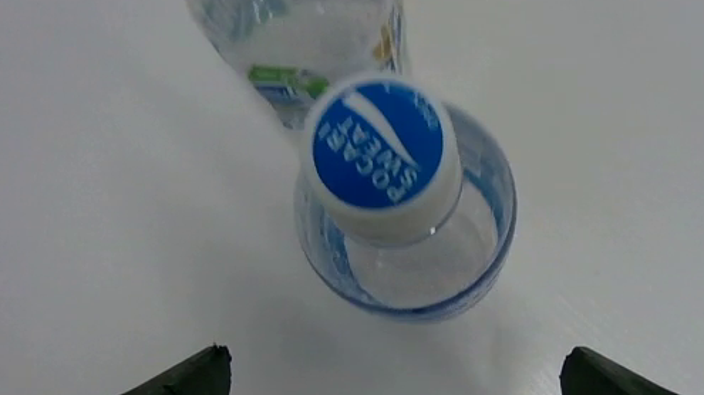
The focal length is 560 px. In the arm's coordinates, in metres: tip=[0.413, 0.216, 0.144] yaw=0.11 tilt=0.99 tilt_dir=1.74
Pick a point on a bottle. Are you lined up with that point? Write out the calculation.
Bottle: pixel (299, 10)
Where the gripper would land if lowered vertically: (421, 358)
Offset right in the image ≈ -0.028 m
Offset up in the image ≈ 0.100 m
Image right, in the arm's axes = (cos(yaw), sin(yaw)) = (cos(0.11), sin(0.11)) = (0.994, 0.110)
Image up, in the arm's axes = (-sin(yaw), cos(yaw)) = (-0.110, 0.994)
Move = offset right * image right + offset up * image up = -0.028 * (0.994, 0.110) + 0.100 * (-0.110, 0.994) = (-0.039, 0.096) m
Goal = tip + move = (0.413, 0.216) + (-0.039, 0.096) = (0.374, 0.312) m
Length of the move = sqrt((-0.039)^2 + 0.096^2) = 0.104 m
Lined up (within 0.02 m)? 0.104 >= 0.02, so no
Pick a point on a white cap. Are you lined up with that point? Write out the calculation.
White cap: pixel (381, 164)
Where the gripper would land if lowered vertically: (421, 358)
Offset right in the image ≈ 0.002 m
Offset up in the image ≈ 0.035 m
Image right, in the arm's axes = (cos(yaw), sin(yaw)) = (cos(0.11), sin(0.11)) = (0.994, 0.110)
Image up, in the arm's axes = (-sin(yaw), cos(yaw)) = (-0.110, 0.994)
Move = offset right * image right + offset up * image up = 0.002 * (0.994, 0.110) + 0.035 * (-0.110, 0.994) = (-0.002, 0.035) m
Goal = tip + move = (0.413, 0.216) + (-0.002, 0.035) = (0.411, 0.251) m
Length of the move = sqrt((-0.002)^2 + 0.035^2) = 0.035 m
Lined up (within 0.02 m)? 0.035 >= 0.02, so no
